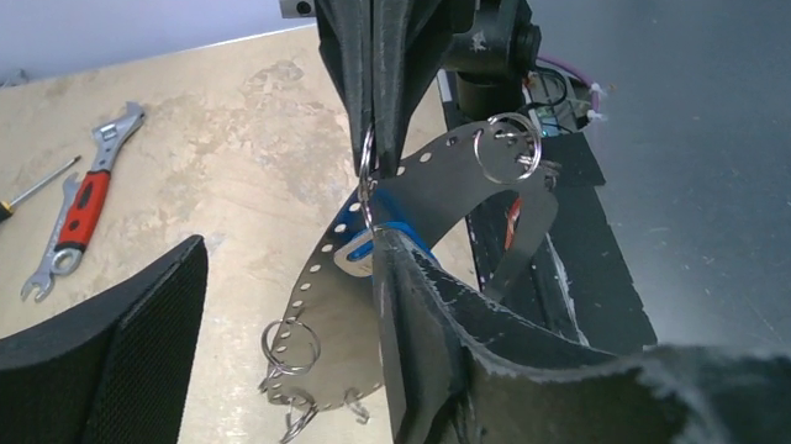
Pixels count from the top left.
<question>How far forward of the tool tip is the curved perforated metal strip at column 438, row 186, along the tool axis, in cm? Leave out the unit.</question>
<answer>2.6</answer>
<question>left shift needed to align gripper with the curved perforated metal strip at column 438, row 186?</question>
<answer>no</answer>
